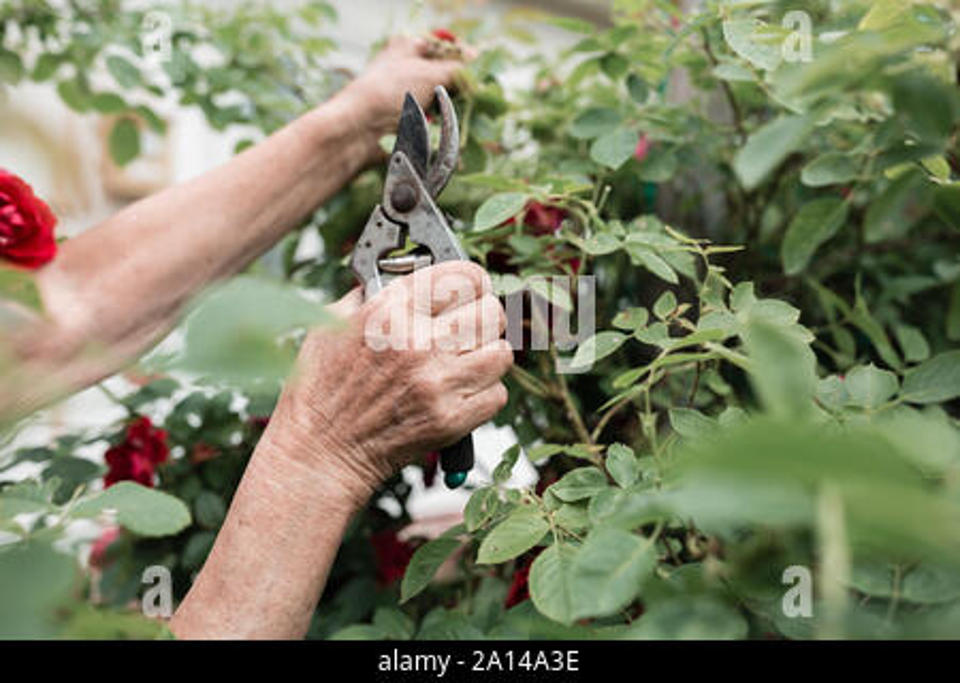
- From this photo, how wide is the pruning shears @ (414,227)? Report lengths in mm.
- 51 mm.
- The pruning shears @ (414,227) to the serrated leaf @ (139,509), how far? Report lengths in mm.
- 238 mm.
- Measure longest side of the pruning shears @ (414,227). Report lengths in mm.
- 235 mm.
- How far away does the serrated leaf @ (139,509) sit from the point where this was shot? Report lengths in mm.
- 412 mm.
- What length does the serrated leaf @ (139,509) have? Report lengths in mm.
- 47 mm.
